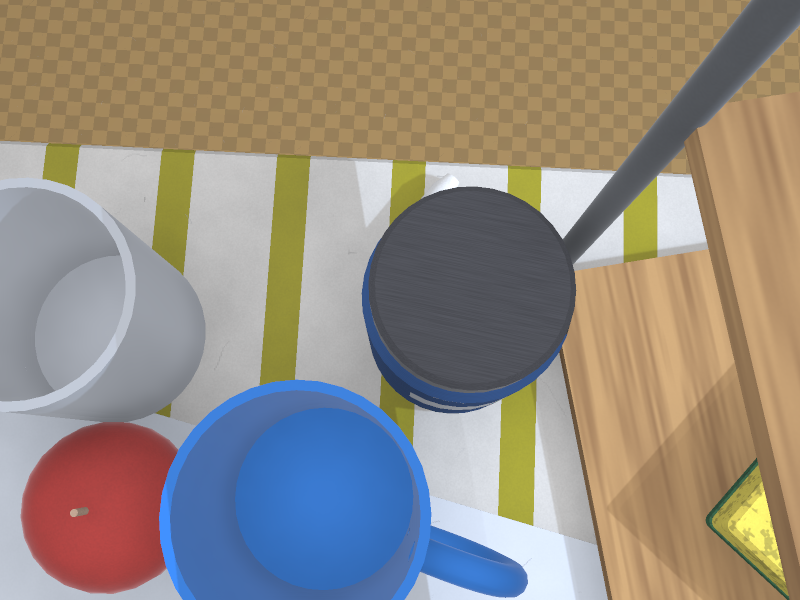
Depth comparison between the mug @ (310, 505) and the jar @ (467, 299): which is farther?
The mug, by depth.

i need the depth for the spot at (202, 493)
Close to 28.2 cm.

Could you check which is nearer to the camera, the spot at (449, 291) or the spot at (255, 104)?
The spot at (449, 291) sits closer.

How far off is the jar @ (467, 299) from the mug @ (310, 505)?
About 12.8 cm apart.

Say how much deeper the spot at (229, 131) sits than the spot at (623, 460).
101.4 cm, approximately.

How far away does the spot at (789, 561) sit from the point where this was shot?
Maybe 17.0 cm.

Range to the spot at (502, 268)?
It's 25.9 cm away.

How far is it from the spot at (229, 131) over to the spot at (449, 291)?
About 116.0 cm, straight-line.

